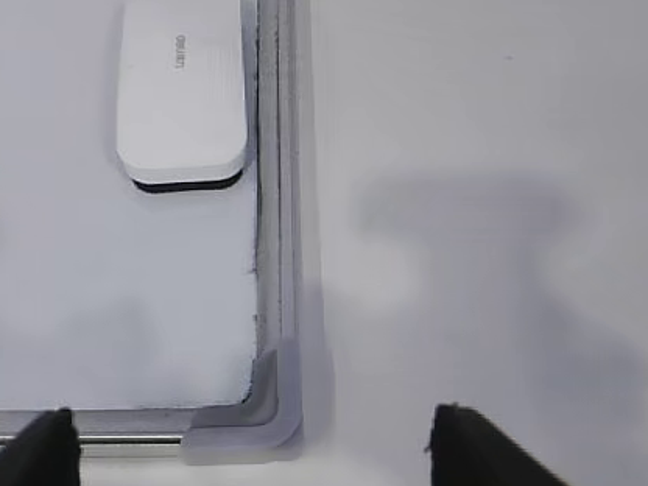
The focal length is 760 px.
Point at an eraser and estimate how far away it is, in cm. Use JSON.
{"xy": [184, 89], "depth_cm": 36.6}
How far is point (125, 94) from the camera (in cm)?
36.5
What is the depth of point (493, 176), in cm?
36.0
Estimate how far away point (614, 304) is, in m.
0.324
